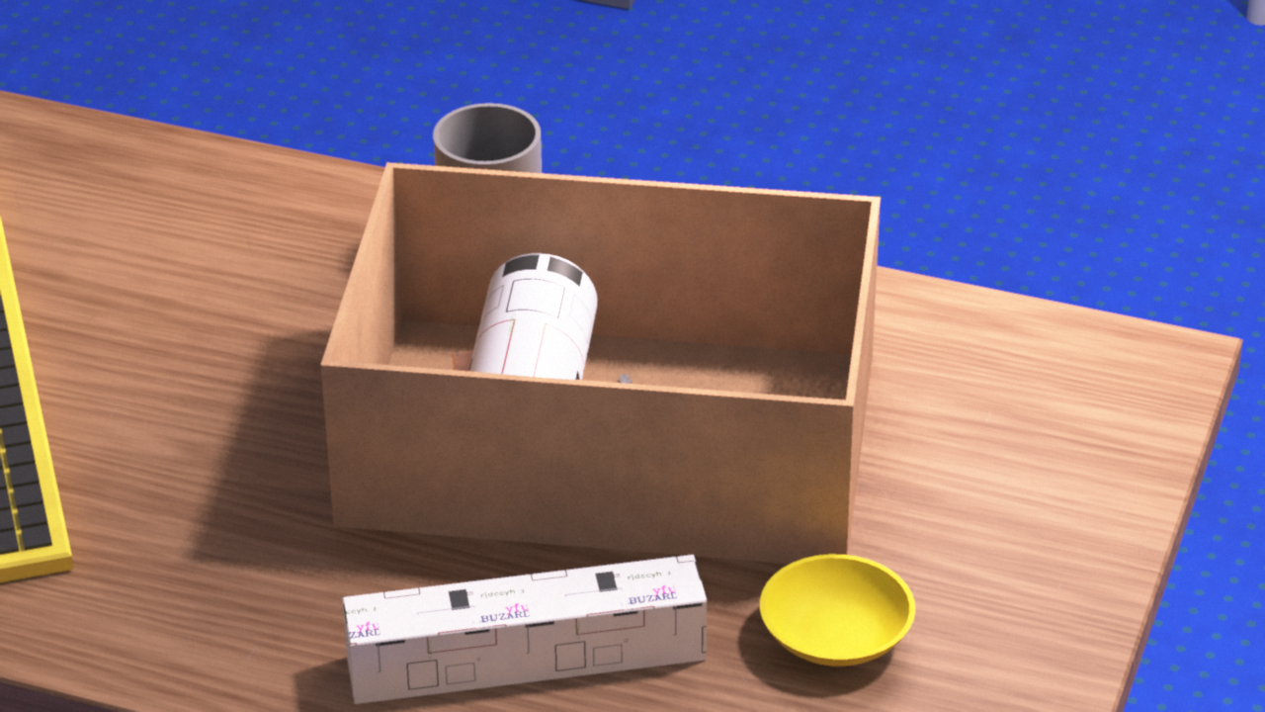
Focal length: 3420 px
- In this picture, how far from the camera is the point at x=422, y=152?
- 3.51 metres
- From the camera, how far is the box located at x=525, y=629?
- 1.86 metres
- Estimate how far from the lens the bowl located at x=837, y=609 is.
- 1.93 metres
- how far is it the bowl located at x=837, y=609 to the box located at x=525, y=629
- 0.19 metres
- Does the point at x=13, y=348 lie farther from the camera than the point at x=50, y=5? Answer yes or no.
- No
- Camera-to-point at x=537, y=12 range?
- 3.72 metres
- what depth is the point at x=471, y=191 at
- 2.08 metres
